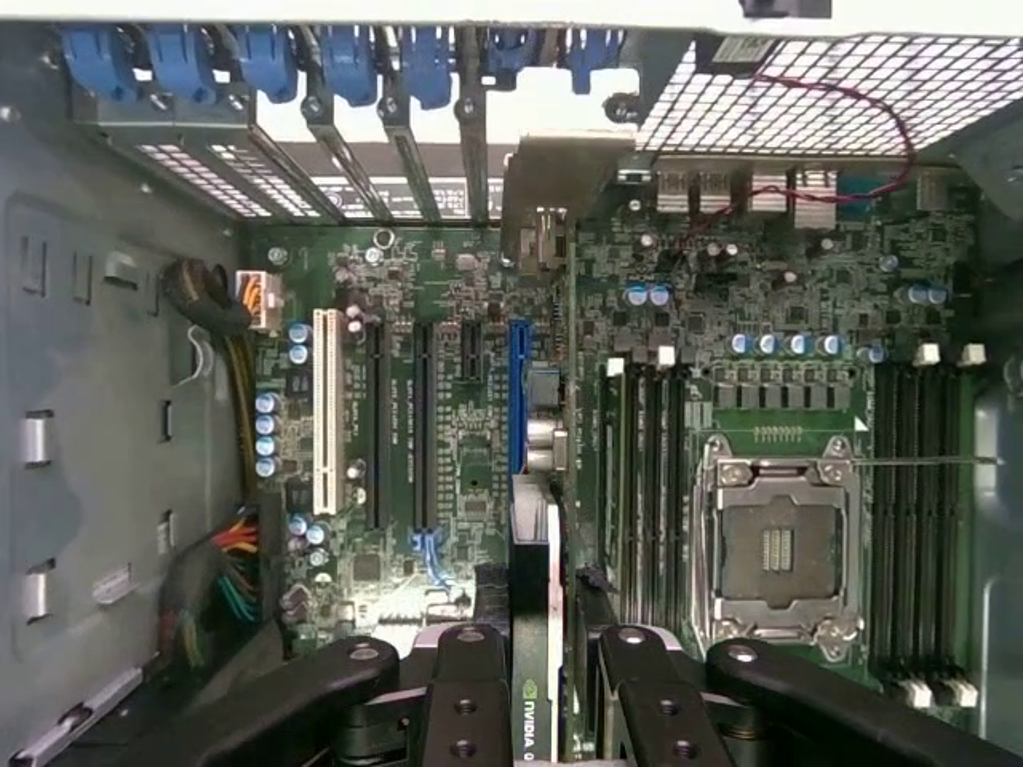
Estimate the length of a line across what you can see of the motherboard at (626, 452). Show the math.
True span: about 30.7 cm
Edges: (258, 447), (958, 457)
Apparent span = sqrt((958 - 258)^2 + (457 - 447)^2) = 700 px
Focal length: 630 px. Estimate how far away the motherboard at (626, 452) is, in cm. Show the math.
Distance = focal length * true span / apparent span = 630 * 30.7 / 700 = 27.6 cm
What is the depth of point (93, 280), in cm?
17.6
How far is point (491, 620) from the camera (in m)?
0.12
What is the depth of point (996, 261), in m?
0.27
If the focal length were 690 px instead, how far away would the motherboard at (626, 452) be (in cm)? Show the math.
Distance = focal length * true span / apparent span = 690 * 30.7 / 700 = 30.3 cm
